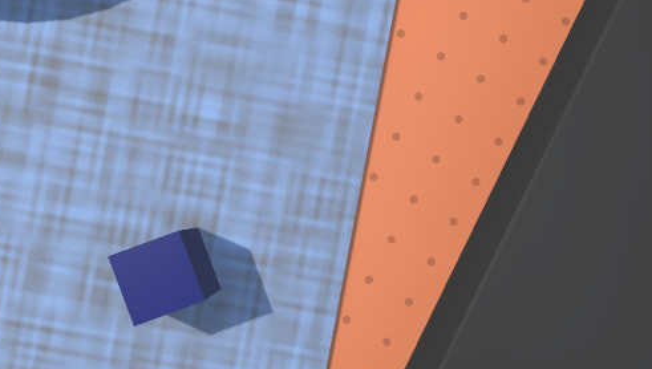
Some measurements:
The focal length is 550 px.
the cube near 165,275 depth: 14.2 centimetres
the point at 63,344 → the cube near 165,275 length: 4.7 centimetres
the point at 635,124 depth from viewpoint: 12.9 centimetres
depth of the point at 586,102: 12.9 centimetres
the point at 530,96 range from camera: 16.2 centimetres
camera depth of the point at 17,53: 16.5 centimetres
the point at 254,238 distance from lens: 16.1 centimetres
